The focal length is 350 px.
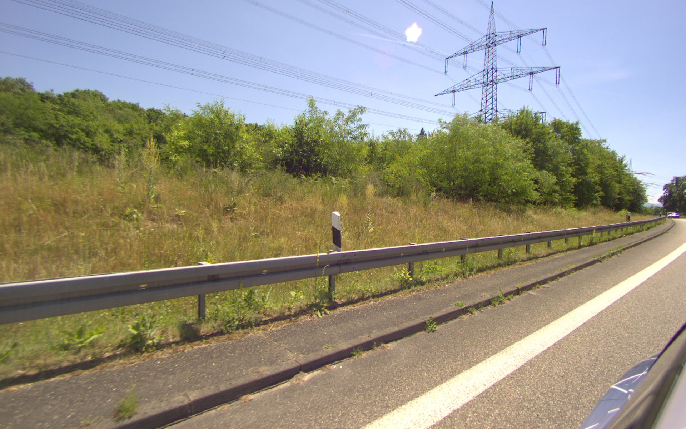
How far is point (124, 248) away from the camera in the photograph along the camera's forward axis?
6417 mm

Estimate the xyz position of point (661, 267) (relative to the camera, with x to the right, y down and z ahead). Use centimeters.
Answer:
(852, 146, 935)

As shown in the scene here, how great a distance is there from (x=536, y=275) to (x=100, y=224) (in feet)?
29.5

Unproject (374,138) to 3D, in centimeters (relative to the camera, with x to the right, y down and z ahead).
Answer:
(222, -424, 2173)

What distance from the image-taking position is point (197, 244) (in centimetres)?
686

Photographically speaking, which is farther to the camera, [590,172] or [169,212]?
[590,172]

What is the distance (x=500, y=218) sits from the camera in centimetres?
1496

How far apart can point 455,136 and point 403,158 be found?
13.1 feet

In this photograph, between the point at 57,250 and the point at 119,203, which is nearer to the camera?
the point at 57,250

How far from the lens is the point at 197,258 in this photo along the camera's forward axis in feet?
22.3

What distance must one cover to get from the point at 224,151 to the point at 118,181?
547 cm

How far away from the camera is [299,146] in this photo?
1755 cm

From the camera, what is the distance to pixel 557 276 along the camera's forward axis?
794cm

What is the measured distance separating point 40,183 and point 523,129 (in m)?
36.8

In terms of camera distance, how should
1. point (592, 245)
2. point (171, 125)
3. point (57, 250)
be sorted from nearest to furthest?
point (57, 250) < point (592, 245) < point (171, 125)

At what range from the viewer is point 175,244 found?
22.4 ft

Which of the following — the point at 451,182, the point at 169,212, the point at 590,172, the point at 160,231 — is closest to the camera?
the point at 160,231

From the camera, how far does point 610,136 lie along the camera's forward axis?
63.0 meters

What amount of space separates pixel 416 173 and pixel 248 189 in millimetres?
10697

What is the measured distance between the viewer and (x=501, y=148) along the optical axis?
23.5 m

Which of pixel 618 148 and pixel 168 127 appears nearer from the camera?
pixel 168 127

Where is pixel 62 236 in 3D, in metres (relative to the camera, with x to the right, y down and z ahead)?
(-4.84, 0.43, 6.22)

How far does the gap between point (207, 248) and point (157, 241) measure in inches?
36.9
